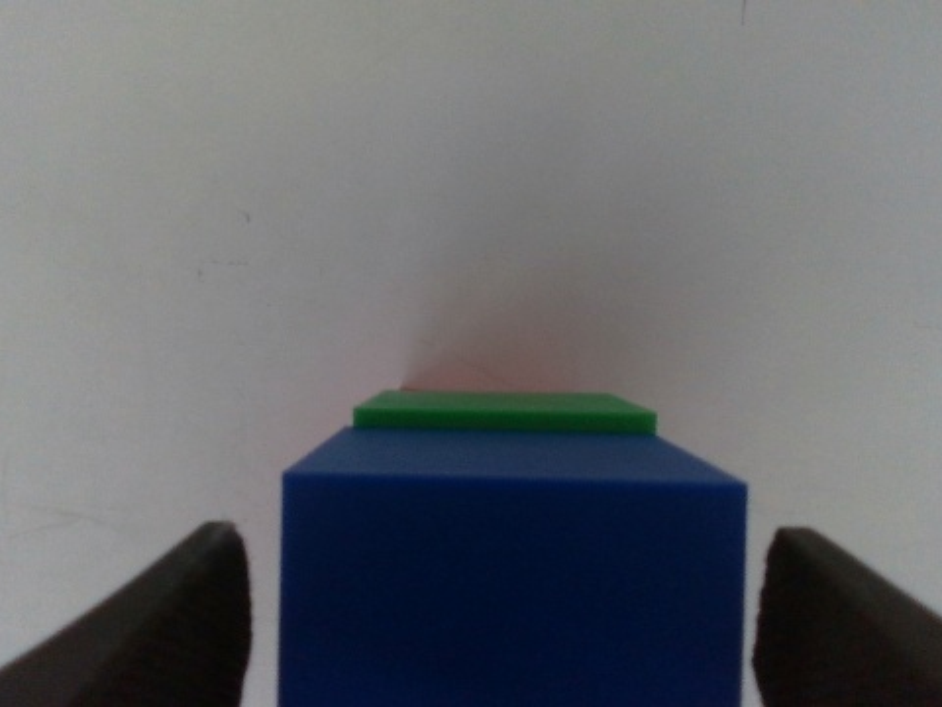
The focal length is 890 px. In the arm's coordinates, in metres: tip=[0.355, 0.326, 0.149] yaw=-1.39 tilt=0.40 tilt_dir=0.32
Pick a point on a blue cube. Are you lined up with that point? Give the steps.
Blue cube: pixel (513, 570)
Where the gripper would land: (505, 588)
Error right in the image ≈ 0.002 m
Error up in the image ≈ 0.003 m
Image right, in the arm's axes = (cos(yaw), sin(yaw)) = (cos(-1.39), sin(-1.39)) = (0.180, -0.984)
Image up, in the arm's axes = (-sin(yaw), cos(yaw)) = (0.984, 0.180)
Move = error right · image right + error up · image up = 0.002 · (0.180, -0.984) + 0.003 · (0.984, 0.180) = (0.003, -0.001) m
Target = tip + move = (0.355, 0.326) + (0.003, -0.001) = (0.358, 0.325) m
Length of the move = √(0.003² + (-0.001)²) = 0.003 m
Lined up (within 0.02 m)? 0.003 < 0.02, so yes
